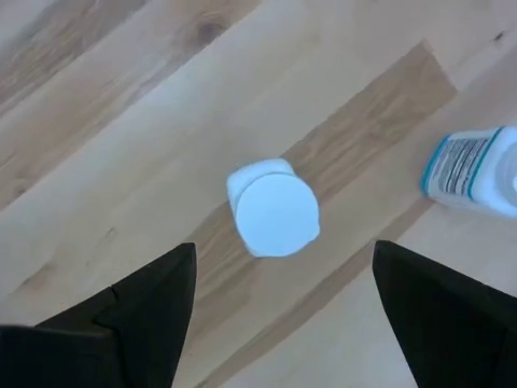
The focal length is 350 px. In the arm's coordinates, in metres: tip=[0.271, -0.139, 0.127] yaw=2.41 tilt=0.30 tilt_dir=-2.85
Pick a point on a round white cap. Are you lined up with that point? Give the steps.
Round white cap: pixel (277, 208)
Where the gripper would land: (257, 228)
Gap right in the picture ~ 0.009 m
Gap up in the picture ~ 0.009 m
Picture right, in the arm's axes = (cos(yaw), sin(yaw)) = (cos(2.41), sin(2.41)) = (-0.744, 0.668)
Picture up, in the arm's axes = (-sin(yaw), cos(yaw)) = (-0.668, -0.744)
Move = gap right * picture right + gap up * picture up = 0.009 * (-0.744, 0.668) + 0.009 * (-0.668, -0.744) = (-0.013, -0.001) m
Target = tip + move = (0.271, -0.139) + (-0.013, -0.001) = (0.258, -0.140) m
Length of the move = sqrt((-0.013)**2 + (-0.001)**2) = 0.013 m
Lined up (within 0.02 m)? 0.013 < 0.02, so yes
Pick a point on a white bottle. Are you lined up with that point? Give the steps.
White bottle: pixel (506, 171)
Where the gripper would land: (257, 228)
Gap right in the picture ~ 0.138 m
Gap up in the picture ~ 0.026 m
Picture right, in the arm's axes = (cos(yaw), sin(yaw)) = (cos(2.41), sin(2.41)) = (-0.744, 0.668)
Picture up, in the arm's axes = (-sin(yaw), cos(yaw)) = (-0.668, -0.744)
Move = gap right * picture right + gap up * picture up = 0.138 * (-0.744, 0.668) + 0.026 * (-0.668, -0.744) = (-0.120, 0.073) m
Target = tip + move = (0.271, -0.139) + (-0.120, 0.073) = (0.151, -0.066) m
Length of the move = sqrt((-0.120)**2 + 0.073**2) = 0.140 m
Lined up (within 0.02 m)? 0.140 >= 0.02, so no
